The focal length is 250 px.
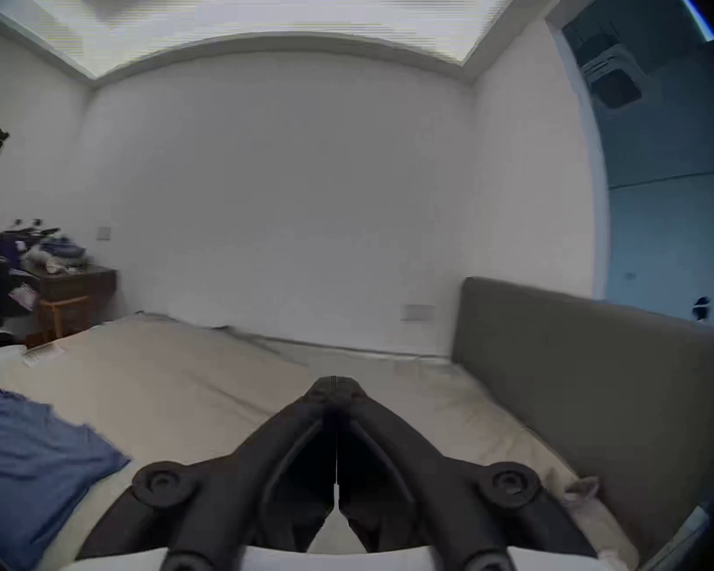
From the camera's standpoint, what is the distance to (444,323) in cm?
143.3

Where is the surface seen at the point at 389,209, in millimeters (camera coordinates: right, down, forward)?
(178, -411, 1321)

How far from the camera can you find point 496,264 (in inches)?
45.76

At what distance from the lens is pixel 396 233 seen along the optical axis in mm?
1342

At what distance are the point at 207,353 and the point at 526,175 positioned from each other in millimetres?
1671

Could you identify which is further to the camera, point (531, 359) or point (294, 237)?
point (294, 237)

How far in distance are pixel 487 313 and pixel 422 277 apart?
0.42 meters

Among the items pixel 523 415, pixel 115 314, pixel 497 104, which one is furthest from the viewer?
pixel 115 314

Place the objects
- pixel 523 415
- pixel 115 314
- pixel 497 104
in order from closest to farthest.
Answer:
1. pixel 523 415
2. pixel 497 104
3. pixel 115 314

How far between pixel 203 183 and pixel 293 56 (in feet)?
3.36

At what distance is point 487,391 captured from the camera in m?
0.99

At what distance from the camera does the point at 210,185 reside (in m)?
1.21

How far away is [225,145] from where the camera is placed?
1182mm

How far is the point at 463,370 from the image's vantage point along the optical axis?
1227 mm

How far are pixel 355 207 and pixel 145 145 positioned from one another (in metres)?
1.51

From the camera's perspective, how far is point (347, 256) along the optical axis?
1.33 meters

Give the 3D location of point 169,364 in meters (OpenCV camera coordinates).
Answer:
(-0.740, 0.327, 0.789)

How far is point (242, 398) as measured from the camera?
729mm

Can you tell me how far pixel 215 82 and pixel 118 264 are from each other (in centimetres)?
140.2

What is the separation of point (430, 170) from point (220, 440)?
1.54 m

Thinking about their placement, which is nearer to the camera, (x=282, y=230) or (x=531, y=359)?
(x=531, y=359)

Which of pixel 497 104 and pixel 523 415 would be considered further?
pixel 497 104

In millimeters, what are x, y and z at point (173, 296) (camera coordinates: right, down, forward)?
(-1120, 75, 1268)
